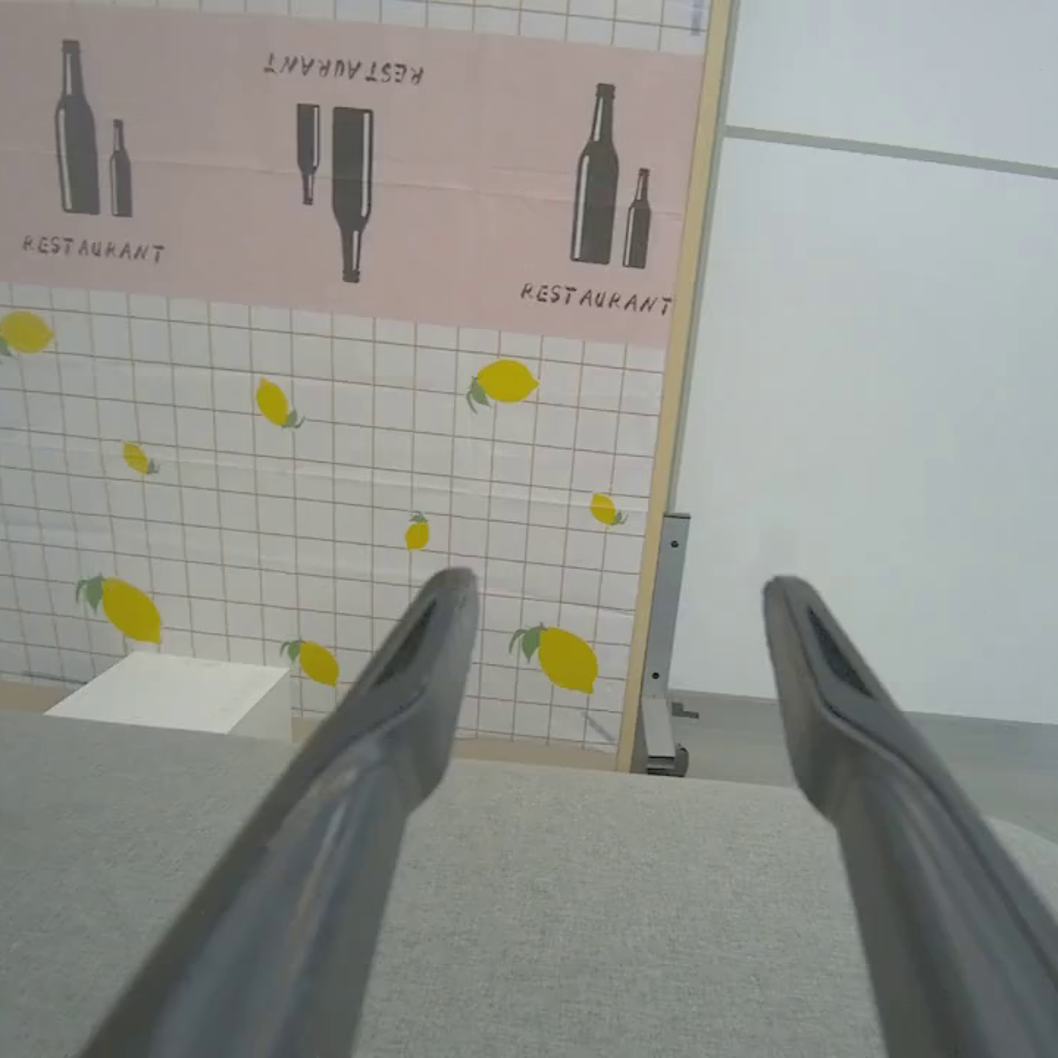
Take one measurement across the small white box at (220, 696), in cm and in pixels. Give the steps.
True size ≈ 24.5 cm
Endpoints: (90, 683), (292, 704)
Apparent size = √((292 - 90)² + (704 - 683)²) = 203 px
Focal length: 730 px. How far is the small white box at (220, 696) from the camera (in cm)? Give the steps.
Distance from the camera = focal length · true size / apparent size = 730 · 24.5 / 203 = 88.1 cm
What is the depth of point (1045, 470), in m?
1.059
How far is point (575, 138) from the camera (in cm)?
78.9
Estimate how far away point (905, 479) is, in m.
1.066
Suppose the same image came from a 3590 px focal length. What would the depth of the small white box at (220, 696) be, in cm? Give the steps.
Distance from the camera = focal length · true size / apparent size = 3590 · 24.5 / 203 = 433.3 cm
